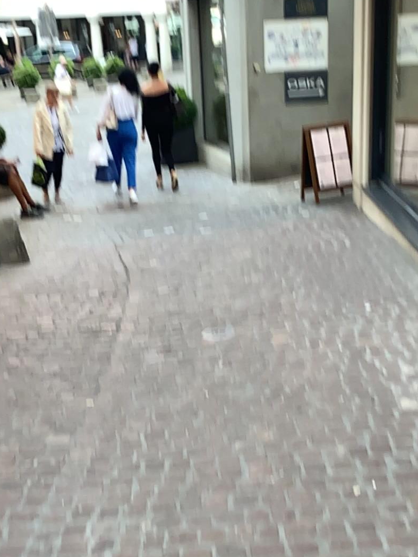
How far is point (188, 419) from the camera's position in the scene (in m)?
3.82

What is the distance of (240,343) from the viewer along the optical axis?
4846 millimetres

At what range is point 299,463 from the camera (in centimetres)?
331

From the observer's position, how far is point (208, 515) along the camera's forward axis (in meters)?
2.96

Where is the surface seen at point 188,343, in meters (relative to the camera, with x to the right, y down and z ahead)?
(-0.12, 0.38, 4.92)

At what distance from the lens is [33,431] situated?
12.4 feet

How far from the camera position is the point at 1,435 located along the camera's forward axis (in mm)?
3756

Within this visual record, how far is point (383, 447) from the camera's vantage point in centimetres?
340

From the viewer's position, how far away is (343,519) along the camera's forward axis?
2.87 meters

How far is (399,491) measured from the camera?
3031mm
